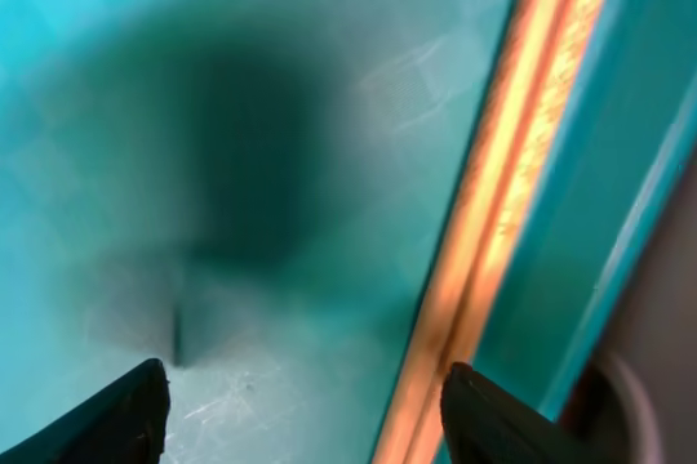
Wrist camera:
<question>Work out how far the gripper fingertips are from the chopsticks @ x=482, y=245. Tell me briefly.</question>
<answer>That's about 51mm.</answer>
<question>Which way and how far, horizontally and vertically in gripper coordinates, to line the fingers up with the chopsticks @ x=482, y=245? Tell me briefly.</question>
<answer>Move 40mm to the right and 29mm up.</answer>
